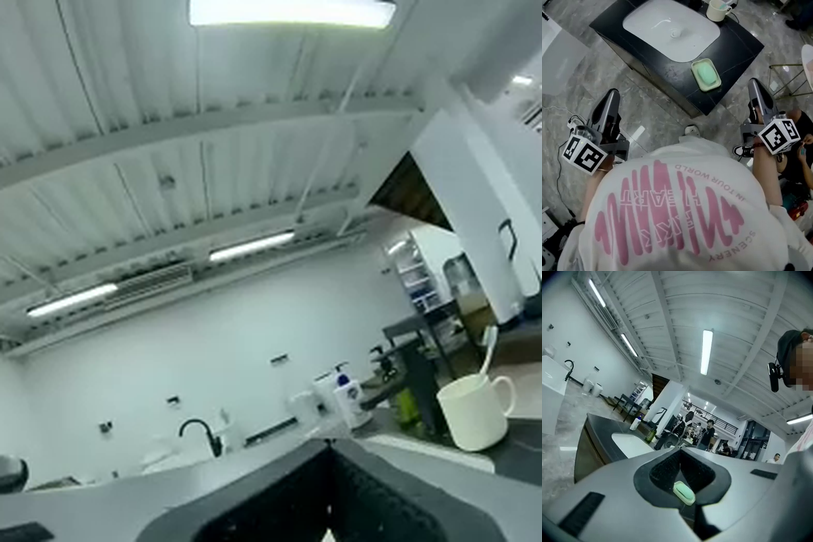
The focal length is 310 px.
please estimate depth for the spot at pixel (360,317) 4.87 m
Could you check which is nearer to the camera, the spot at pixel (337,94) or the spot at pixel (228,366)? the spot at pixel (337,94)
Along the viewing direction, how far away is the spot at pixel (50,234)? 2.82 m
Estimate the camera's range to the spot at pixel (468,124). 2.13 m
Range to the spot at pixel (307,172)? 3.52 m
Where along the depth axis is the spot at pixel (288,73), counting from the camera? 2.11 m
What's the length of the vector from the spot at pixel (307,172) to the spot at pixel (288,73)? 1.48 m
